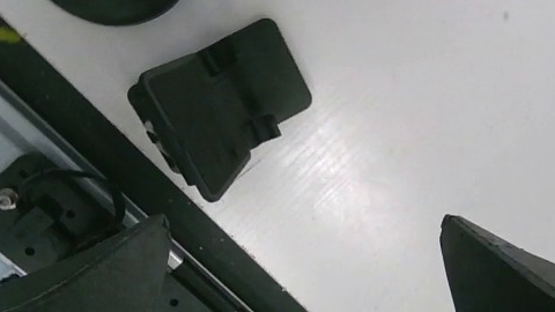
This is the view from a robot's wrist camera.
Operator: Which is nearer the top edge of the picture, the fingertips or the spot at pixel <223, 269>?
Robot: the fingertips
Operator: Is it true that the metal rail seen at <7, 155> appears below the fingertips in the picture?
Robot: no
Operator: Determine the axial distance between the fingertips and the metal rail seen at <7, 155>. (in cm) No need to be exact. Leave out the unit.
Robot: 13
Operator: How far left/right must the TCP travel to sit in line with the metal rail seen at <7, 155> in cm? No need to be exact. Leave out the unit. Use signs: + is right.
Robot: -21
